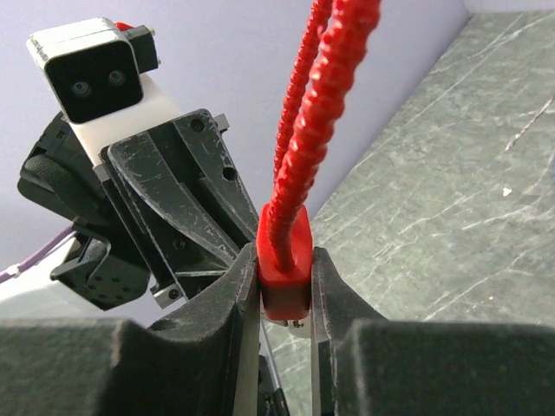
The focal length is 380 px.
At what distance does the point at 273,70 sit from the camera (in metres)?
0.660

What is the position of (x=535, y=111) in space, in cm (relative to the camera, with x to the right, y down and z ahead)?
(33.6, -12.6, 46.3)

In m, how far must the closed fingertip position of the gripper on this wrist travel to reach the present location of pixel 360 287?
0.448

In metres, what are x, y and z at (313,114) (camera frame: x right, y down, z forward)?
(0.007, -0.017, 0.070)

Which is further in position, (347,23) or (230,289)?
(230,289)

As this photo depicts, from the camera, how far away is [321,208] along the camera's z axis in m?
0.785

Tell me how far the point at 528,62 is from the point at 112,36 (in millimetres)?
561

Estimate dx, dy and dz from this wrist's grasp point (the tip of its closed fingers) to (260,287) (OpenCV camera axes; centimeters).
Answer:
(-1.0, 0.6, -3.4)

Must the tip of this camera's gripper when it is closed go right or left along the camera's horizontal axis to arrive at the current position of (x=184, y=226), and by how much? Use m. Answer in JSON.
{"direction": "left", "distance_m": 0.050}

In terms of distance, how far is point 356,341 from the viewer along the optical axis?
33mm

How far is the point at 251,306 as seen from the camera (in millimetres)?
86

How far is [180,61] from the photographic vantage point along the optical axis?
0.621m

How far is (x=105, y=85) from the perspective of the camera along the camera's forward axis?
7.91 inches

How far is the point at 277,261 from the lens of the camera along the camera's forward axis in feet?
0.382

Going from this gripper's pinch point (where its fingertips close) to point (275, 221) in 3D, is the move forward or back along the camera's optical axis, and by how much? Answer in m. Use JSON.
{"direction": "back", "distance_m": 0.047}

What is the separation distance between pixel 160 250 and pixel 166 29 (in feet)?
1.660

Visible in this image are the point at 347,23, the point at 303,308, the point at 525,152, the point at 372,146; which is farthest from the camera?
the point at 372,146

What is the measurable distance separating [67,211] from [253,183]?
0.468m

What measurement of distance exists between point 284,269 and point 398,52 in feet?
2.293

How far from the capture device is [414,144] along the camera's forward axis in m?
0.625

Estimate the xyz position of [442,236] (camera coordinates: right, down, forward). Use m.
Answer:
(0.221, 0.038, 0.488)

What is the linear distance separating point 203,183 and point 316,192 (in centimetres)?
59.1

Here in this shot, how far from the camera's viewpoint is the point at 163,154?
202 mm

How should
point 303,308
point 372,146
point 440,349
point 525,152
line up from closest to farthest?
point 440,349
point 303,308
point 525,152
point 372,146

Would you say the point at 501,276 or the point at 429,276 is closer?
the point at 501,276

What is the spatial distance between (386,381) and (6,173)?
0.747 m
